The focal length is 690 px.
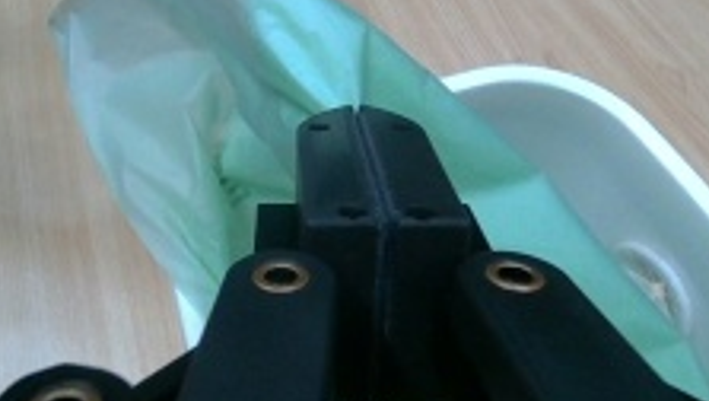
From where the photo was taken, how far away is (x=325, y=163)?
0.305ft

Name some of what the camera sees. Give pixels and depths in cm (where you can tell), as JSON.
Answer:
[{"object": "green bag", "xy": [201, 103], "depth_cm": 14.7}, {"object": "film", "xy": [271, 71]}]

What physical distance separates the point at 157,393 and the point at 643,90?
0.383 metres

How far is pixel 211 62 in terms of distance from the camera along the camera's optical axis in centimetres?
14.7

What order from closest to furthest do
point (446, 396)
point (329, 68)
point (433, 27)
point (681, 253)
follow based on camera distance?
1. point (446, 396)
2. point (329, 68)
3. point (681, 253)
4. point (433, 27)

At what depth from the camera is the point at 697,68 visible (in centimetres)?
40.5

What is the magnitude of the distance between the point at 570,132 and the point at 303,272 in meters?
0.140

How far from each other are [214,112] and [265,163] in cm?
1.6

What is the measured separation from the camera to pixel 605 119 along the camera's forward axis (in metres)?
0.186

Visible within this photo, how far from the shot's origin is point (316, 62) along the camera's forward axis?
0.136m

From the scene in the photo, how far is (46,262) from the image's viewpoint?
0.326 metres

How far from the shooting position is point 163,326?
0.313 meters

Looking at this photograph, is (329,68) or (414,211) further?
(329,68)

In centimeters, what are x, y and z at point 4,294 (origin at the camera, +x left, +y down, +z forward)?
(16.6, 4.5, 31.7)

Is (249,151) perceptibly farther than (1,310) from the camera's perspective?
No

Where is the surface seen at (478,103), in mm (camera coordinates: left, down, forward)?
(-33, -27, 191)

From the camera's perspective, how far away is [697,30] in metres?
0.421

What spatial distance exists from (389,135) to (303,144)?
15 mm
